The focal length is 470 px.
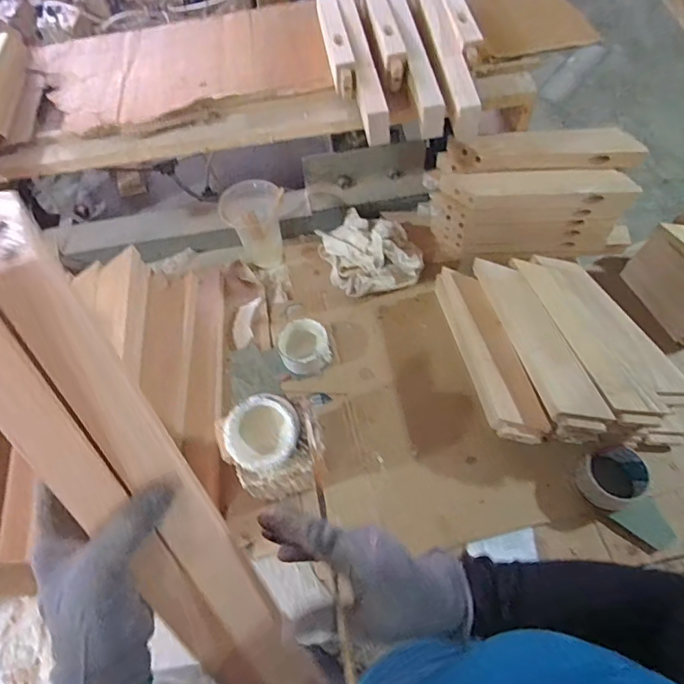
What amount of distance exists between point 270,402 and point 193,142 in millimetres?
447

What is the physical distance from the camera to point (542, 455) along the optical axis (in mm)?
682

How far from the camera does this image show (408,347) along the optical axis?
795 millimetres

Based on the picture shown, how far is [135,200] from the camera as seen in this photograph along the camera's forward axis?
1997 millimetres

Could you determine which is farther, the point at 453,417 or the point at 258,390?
the point at 453,417

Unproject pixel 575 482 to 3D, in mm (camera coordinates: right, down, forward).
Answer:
(332, 199, 667)

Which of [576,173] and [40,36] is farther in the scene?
[40,36]

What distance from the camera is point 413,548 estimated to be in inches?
25.44

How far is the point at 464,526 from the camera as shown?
67.1 centimetres

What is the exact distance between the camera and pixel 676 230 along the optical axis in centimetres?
126.6

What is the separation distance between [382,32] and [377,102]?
15.8 centimetres

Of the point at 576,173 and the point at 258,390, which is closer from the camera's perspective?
the point at 258,390

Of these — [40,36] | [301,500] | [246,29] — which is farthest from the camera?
[40,36]

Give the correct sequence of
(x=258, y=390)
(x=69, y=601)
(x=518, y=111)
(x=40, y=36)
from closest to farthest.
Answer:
(x=69, y=601)
(x=258, y=390)
(x=518, y=111)
(x=40, y=36)

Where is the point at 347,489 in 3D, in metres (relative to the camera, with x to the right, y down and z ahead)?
(0.007, 0.212, 0.674)

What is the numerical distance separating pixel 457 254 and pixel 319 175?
31.1cm

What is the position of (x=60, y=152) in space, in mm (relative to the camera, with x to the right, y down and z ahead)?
(-448, -302, 747)

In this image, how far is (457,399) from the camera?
0.738 meters

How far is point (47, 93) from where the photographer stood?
80.1cm

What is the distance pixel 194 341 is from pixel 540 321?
0.538 metres

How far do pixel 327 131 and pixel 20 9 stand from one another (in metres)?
1.058

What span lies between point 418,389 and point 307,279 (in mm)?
304

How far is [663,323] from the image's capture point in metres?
1.430
